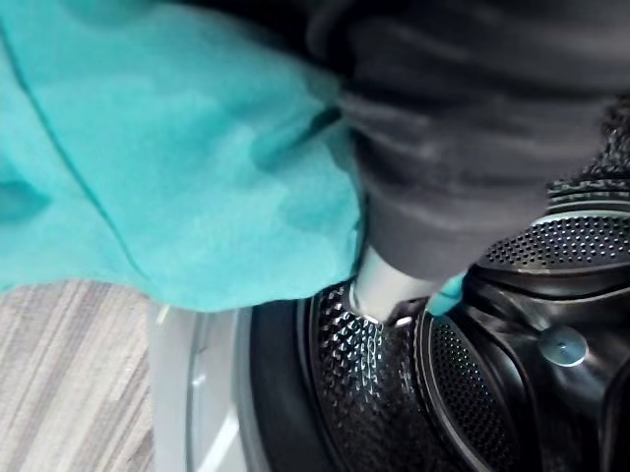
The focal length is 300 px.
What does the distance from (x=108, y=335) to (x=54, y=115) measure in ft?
2.021

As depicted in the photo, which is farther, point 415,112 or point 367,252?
point 367,252

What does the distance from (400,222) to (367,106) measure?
0.082 feet

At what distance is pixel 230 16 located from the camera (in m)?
0.061

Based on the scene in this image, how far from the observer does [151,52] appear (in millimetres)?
63

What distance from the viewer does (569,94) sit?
0.163 ft

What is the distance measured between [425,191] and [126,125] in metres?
0.068

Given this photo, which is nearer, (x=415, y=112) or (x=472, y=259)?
(x=415, y=112)

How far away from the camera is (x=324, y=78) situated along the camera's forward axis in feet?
0.216

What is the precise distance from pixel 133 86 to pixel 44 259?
4.9 cm

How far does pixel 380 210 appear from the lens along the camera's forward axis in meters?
0.068

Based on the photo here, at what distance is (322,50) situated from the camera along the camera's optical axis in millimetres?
63

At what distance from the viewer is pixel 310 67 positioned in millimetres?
65

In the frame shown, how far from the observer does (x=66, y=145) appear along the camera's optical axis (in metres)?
0.065

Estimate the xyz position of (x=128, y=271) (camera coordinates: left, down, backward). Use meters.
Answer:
(0.050, 0.007, -0.077)

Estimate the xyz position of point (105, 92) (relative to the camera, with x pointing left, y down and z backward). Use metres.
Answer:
(0.046, -0.032, -0.063)

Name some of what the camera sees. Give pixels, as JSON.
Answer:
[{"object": "dark perforated drum", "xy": [393, 394]}]
